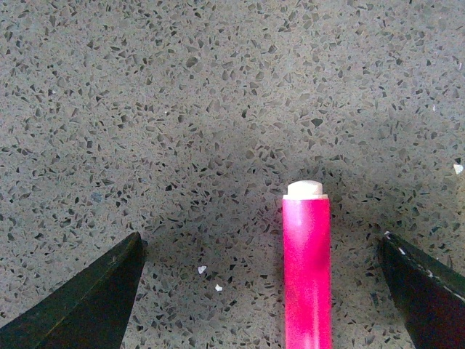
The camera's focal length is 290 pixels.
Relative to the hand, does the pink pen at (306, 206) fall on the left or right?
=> right
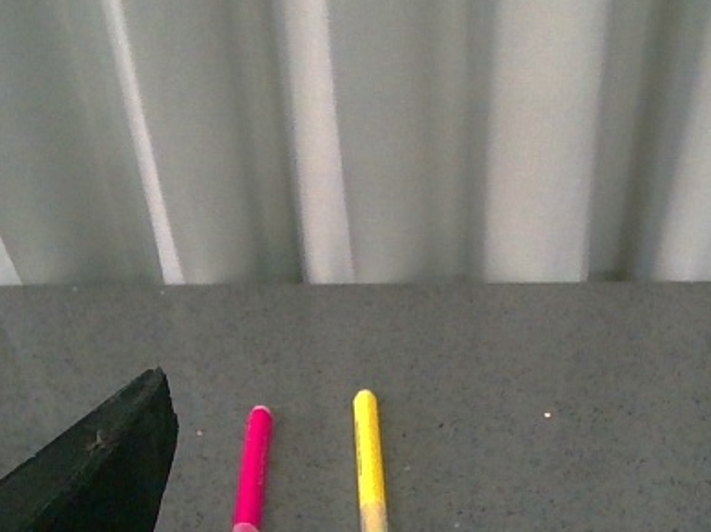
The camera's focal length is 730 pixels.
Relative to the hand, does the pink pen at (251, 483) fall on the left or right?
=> left
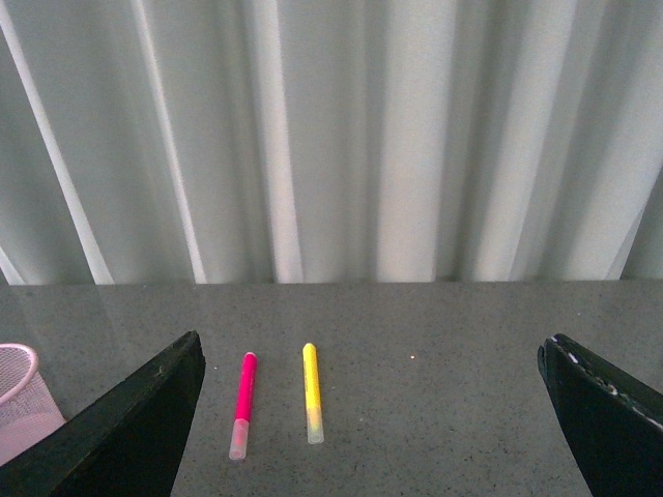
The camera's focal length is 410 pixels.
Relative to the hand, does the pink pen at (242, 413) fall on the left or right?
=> left
